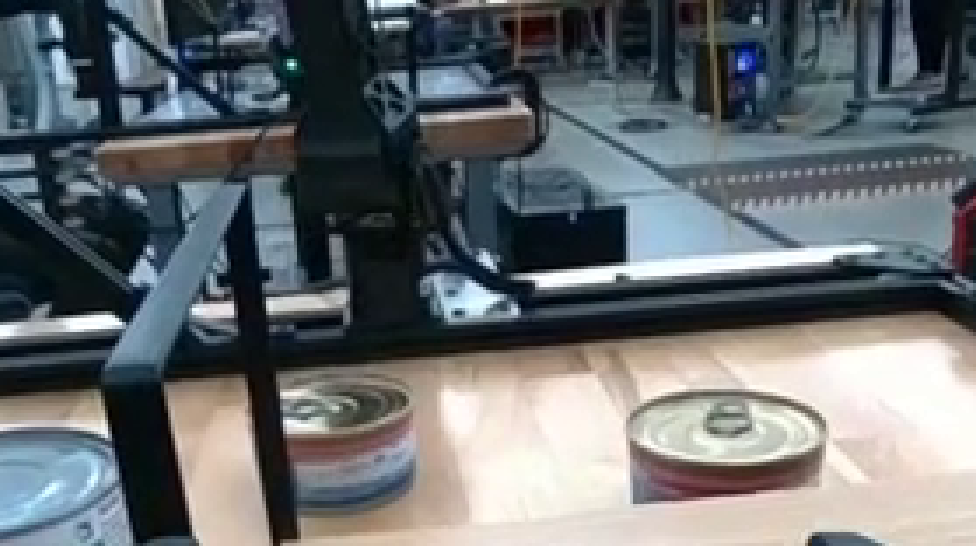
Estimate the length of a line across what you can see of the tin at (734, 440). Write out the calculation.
Physical size ≈ 8.4 cm
Endpoints: (631, 450), (826, 432)
Apparent size = √((826 - 631)² + (450 - 432)²) = 196 px
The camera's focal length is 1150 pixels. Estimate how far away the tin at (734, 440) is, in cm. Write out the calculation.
Depth = focal length × physical size / apparent size = 1150 × 8.4 / 196 = 49.3 cm
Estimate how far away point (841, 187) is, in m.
3.676
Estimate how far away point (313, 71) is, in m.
0.670
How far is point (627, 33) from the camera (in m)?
4.213
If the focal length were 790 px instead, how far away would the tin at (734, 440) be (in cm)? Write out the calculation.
Depth = focal length × physical size / apparent size = 790 × 8.4 / 196 = 33.9 cm
